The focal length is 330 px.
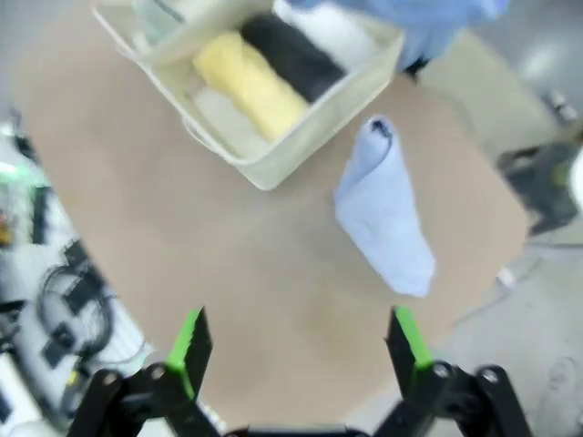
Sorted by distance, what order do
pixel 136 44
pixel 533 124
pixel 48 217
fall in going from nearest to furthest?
1. pixel 136 44
2. pixel 48 217
3. pixel 533 124

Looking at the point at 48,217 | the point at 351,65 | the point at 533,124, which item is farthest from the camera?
the point at 533,124

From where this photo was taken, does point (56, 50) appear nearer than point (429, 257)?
No

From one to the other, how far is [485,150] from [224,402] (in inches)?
58.97

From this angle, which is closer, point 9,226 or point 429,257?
point 429,257

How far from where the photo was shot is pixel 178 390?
88 mm

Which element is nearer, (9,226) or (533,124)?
(9,226)

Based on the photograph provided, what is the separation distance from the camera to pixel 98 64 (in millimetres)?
535

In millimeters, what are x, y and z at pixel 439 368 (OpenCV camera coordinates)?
(47, 46, 93)

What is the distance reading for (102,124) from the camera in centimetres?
52.0

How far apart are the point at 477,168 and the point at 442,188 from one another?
0.242 ft

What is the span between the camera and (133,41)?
0.523 meters

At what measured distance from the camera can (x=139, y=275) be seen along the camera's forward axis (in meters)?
0.493

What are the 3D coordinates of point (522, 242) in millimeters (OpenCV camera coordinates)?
(376, 28, 450)

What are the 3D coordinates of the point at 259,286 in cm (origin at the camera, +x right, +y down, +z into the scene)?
(-4.8, 8.9, 47.6)

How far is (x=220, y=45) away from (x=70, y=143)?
1.165ft

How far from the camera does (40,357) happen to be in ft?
2.126

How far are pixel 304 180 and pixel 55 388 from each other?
83.7 cm

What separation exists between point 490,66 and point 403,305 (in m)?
1.582

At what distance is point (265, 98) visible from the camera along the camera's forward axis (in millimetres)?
415

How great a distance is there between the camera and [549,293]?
1.286 m

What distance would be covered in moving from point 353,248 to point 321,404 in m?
0.249

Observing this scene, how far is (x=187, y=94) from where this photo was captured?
1.604 ft
